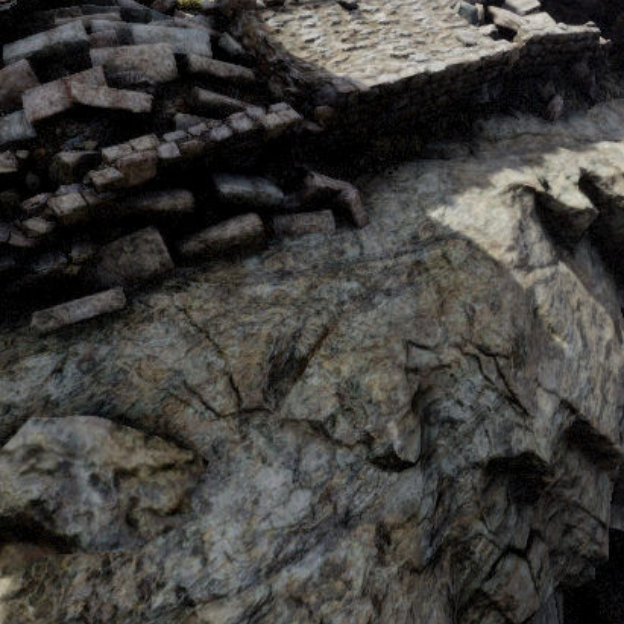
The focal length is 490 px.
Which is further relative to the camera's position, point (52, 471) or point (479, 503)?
point (479, 503)

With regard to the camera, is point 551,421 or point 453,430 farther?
point 551,421

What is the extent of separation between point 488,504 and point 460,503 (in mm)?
310

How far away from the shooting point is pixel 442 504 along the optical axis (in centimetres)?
398

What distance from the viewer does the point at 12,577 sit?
2633 millimetres

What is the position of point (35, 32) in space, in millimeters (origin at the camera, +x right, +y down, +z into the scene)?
(-2749, -2784, 4579)

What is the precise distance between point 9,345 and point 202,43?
11.1 ft

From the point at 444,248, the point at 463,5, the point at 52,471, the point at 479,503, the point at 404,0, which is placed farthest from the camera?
the point at 463,5

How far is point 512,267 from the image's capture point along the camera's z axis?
5052mm

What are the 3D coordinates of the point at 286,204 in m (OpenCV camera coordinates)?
(-0.25, -1.03, 4.51)

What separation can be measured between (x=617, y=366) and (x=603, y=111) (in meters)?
4.55

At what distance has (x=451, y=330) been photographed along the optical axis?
4399mm

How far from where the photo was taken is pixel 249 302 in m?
3.87

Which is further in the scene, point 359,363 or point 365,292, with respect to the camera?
point 365,292

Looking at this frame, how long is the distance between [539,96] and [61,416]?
7610 millimetres

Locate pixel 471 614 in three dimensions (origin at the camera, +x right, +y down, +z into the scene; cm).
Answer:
(130, 246, 421)

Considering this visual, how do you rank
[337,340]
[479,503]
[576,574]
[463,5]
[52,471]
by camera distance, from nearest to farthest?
[52,471] → [337,340] → [479,503] → [576,574] → [463,5]

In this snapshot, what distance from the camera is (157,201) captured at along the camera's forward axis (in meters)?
3.77

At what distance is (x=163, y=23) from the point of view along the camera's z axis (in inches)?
190

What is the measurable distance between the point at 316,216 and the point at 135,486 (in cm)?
278

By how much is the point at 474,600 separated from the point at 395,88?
4.78 metres

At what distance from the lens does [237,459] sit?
3.22m

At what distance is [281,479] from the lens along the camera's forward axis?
3.26m
